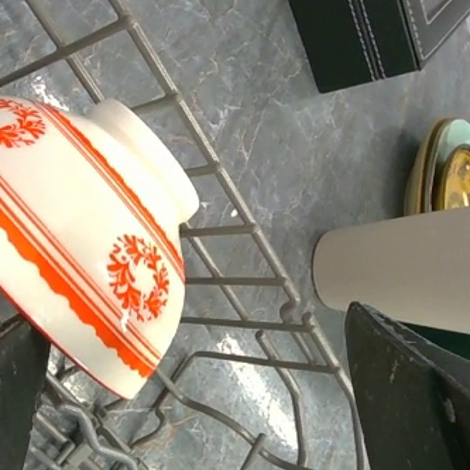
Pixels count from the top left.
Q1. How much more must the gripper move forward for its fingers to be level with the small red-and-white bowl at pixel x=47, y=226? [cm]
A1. 1.0 cm.

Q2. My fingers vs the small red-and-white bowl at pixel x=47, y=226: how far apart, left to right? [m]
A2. Left by 0.036 m.

